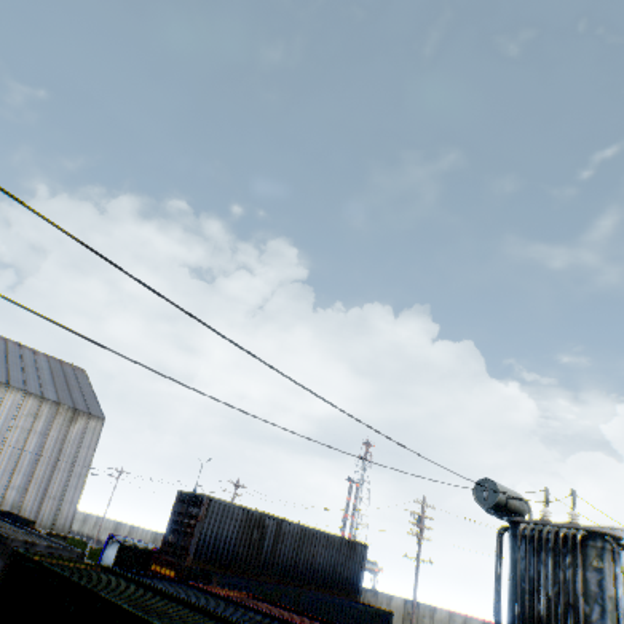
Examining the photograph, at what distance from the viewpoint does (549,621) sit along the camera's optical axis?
508 inches

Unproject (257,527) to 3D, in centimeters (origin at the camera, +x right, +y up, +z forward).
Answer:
(-278, -1078, 2672)

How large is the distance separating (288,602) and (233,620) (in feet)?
51.2

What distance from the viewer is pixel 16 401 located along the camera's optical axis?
42.1 meters

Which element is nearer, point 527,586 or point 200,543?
point 527,586

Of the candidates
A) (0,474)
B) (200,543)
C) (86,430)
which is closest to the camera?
(200,543)

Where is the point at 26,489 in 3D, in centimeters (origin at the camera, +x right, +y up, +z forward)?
(-2223, -1356, 4051)

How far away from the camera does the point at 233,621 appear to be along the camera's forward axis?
10.2 m

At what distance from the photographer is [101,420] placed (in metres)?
46.8

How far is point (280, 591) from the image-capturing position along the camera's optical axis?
78.6 ft

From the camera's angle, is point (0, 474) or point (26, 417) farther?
point (26, 417)

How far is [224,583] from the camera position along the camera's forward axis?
2213cm

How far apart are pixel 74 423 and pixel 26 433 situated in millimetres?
3925

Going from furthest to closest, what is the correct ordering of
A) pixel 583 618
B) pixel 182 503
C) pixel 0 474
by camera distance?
pixel 0 474 > pixel 182 503 > pixel 583 618

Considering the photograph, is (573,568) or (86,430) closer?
(573,568)

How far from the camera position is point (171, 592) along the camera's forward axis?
12245 mm

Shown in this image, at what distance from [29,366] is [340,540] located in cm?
3474

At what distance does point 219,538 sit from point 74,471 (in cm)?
2426

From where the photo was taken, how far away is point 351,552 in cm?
3094

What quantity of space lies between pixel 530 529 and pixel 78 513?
83287 millimetres

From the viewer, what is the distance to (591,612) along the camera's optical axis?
1240cm

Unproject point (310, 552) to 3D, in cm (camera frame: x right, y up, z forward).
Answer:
(-12, -1294, 2879)

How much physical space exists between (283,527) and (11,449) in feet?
83.9
